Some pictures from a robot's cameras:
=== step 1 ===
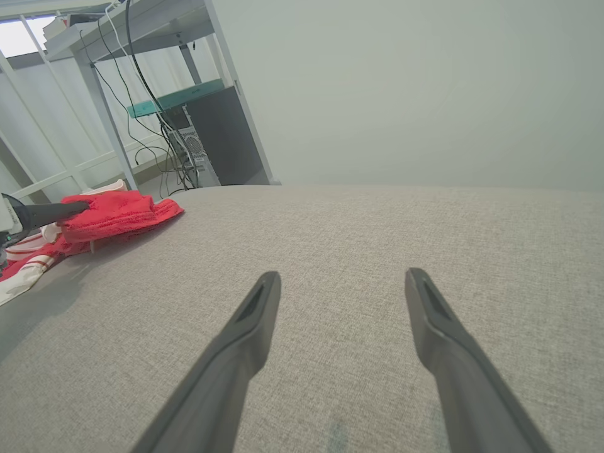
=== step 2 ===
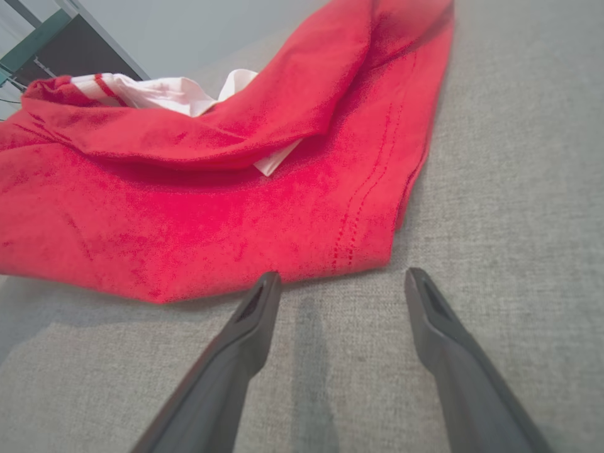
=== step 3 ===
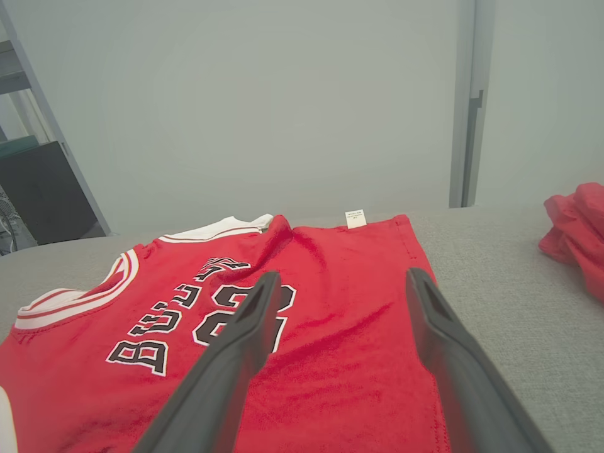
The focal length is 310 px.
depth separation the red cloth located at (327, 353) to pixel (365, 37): 40.5 cm
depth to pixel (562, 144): 62.7 cm
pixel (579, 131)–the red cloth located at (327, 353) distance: 75.5 cm
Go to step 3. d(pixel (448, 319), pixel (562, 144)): 78.8 cm
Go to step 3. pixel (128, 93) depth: 77.6 cm
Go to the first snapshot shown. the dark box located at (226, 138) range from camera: 170.4 cm
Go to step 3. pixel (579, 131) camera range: 60.8 cm
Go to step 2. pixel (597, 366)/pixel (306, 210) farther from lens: pixel (306, 210)
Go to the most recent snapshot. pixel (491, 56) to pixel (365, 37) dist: 25.1 cm
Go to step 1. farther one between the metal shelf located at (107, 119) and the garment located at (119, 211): the metal shelf
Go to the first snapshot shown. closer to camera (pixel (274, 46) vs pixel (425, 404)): pixel (425, 404)
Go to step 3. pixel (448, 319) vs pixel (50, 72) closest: pixel (448, 319)
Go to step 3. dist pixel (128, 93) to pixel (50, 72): 19.3 cm
